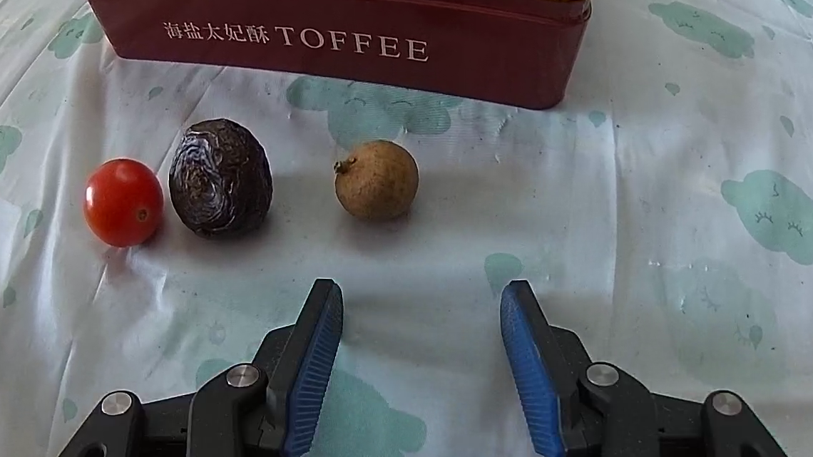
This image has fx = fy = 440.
- Tell me the width of the brown longan seen at (376, 181) in the real world. Use a full sentence.
- The brown longan seen at (376, 181) has a width of 2.5 centimetres.
- what depth is the wrinkled purple passion fruit seen at (220, 187) at
Use a full sentence.
- Along the camera's viewing axis, the wrinkled purple passion fruit seen at (220, 187) is 12.4 centimetres out.
- What distance is the red tomato seen at (123, 202) from the camera at? Use a full sentence.
- The red tomato seen at (123, 202) lies at roughly 12.0 centimetres from the camera.
- Determine the distance from the wrinkled purple passion fruit seen at (220, 187) to the red toffee tin seen at (345, 38). Use a full sentence.
- The real-world distance between the wrinkled purple passion fruit seen at (220, 187) and the red toffee tin seen at (345, 38) is approximately 7.3 centimetres.
- dist the red tomato seen at (123, 202) to the brown longan seen at (376, 181)? Use a full sentence.
- distance from the red tomato seen at (123, 202) to the brown longan seen at (376, 181) is roughly 8.5 centimetres
